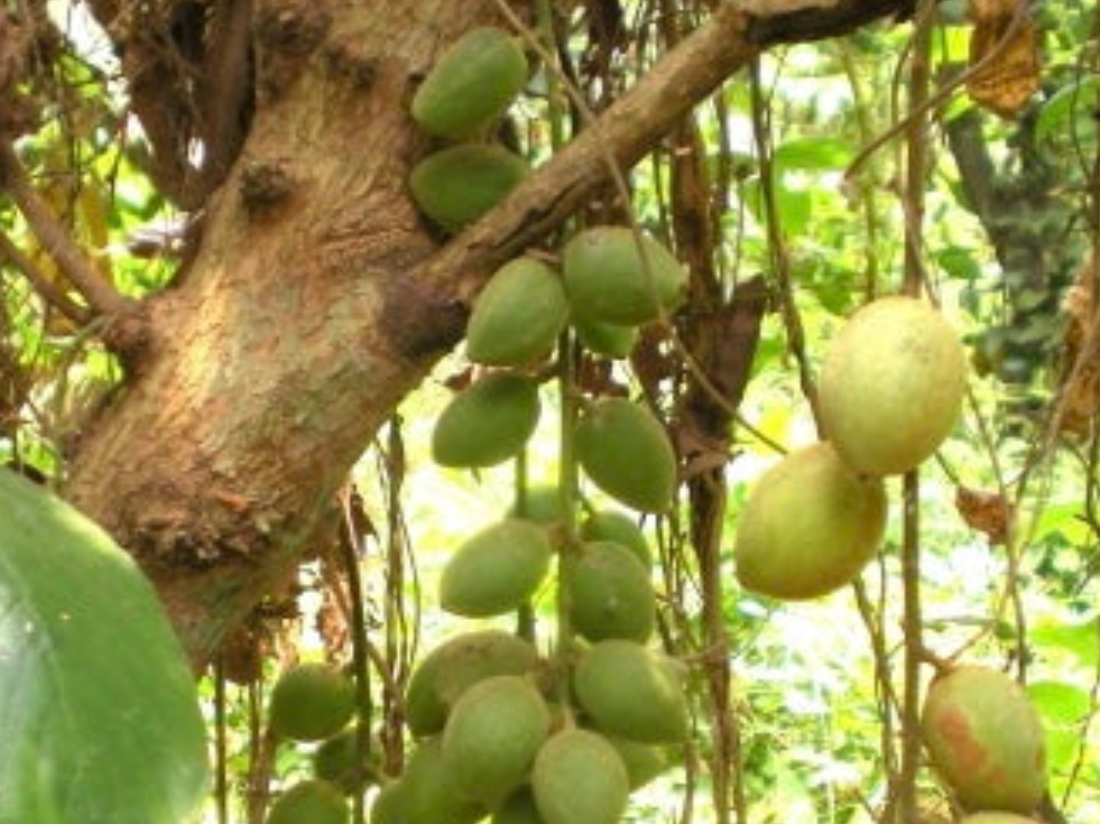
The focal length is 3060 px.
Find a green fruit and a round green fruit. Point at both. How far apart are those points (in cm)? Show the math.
Green fruit: pixel (893, 385), depth ≈ 57.8 cm
Round green fruit: pixel (809, 526), depth ≈ 60.2 cm
Offset across the image ≈ 2.9 cm
Depth offset = 60.2 - 57.8 = 2.4 cm
Distance = sqrt(offset across the image^2 + depth offset^2) = sqrt(2.9^2 + 2.4^2) = 3.8 cm
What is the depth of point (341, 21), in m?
0.738
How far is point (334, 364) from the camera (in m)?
0.708
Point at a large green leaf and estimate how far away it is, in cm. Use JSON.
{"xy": [21, 667], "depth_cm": 55.6}
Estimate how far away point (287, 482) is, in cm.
70.2
